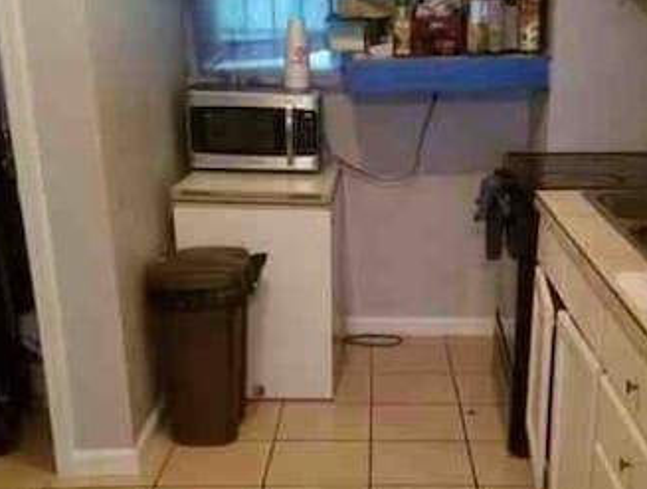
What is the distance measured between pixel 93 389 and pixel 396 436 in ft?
3.24

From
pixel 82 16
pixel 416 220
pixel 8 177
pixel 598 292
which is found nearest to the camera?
pixel 598 292

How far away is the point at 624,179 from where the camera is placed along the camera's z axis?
291 cm

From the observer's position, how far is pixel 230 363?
3.15 meters

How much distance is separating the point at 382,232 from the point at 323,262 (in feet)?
2.31

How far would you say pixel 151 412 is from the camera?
3228 millimetres

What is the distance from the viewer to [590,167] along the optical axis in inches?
122

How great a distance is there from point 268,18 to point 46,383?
1642 mm

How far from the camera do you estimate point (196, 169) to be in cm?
365

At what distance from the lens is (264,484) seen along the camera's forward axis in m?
2.92

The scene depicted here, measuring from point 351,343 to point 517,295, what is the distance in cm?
124

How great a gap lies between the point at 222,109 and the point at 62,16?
3.15ft

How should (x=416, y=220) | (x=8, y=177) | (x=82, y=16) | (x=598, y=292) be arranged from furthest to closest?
(x=416, y=220) → (x=8, y=177) → (x=82, y=16) → (x=598, y=292)

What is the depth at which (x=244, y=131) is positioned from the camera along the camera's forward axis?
11.7 ft

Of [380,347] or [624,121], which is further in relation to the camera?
[380,347]

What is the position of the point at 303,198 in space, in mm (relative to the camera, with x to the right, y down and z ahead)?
(-65, -153, 3322)

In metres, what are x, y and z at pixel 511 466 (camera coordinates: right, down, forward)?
(0.59, 0.69, 2.96)

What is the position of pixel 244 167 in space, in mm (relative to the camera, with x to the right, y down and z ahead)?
(-287, -281, 3610)

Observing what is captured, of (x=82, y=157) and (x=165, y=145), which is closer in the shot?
(x=82, y=157)

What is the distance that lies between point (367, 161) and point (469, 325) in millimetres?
828

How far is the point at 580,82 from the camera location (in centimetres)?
329

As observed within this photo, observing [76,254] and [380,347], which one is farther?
[380,347]

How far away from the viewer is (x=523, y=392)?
9.60ft
